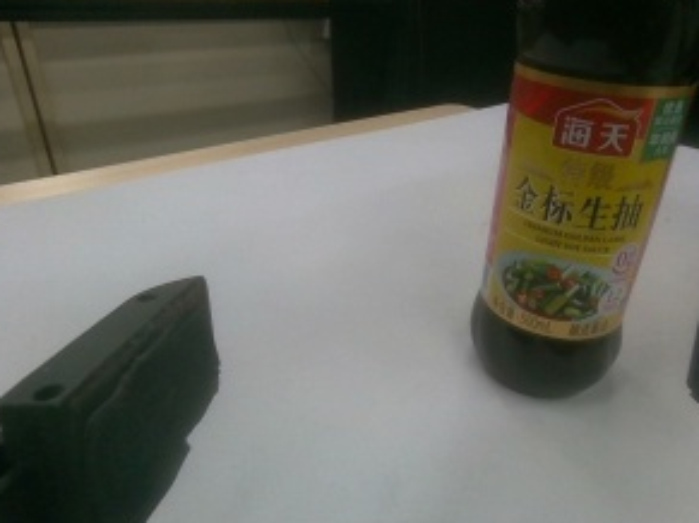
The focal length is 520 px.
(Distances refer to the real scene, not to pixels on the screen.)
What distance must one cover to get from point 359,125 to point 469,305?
0.407 metres

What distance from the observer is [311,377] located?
22.8cm

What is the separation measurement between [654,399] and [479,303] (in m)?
0.088

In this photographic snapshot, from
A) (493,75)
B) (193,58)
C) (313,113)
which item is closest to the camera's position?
(493,75)

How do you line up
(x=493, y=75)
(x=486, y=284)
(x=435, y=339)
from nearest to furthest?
(x=486, y=284) → (x=435, y=339) → (x=493, y=75)

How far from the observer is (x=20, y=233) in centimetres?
34.1

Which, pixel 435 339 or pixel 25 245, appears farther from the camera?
pixel 25 245

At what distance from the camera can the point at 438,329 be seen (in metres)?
0.258

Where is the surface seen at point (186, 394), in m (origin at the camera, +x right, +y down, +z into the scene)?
(-0.025, 0.020, 0.082)

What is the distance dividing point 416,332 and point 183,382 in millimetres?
185

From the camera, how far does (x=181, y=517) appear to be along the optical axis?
172 millimetres

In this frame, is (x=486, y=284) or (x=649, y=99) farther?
(x=486, y=284)

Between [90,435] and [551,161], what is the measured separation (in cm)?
15.5

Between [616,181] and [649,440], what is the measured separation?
108 millimetres

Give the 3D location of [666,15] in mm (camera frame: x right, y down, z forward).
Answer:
(90, -70, 139)

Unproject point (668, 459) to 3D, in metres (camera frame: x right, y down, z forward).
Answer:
(0.123, 0.076, 0.187)

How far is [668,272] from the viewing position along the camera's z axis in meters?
0.310

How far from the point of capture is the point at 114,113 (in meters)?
1.484

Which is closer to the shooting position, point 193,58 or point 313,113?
point 193,58

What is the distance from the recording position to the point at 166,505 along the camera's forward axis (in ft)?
0.576

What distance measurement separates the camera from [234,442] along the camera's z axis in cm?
19.8

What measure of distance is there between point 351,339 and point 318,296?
0.041 m

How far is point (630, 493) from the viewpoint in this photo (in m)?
0.175
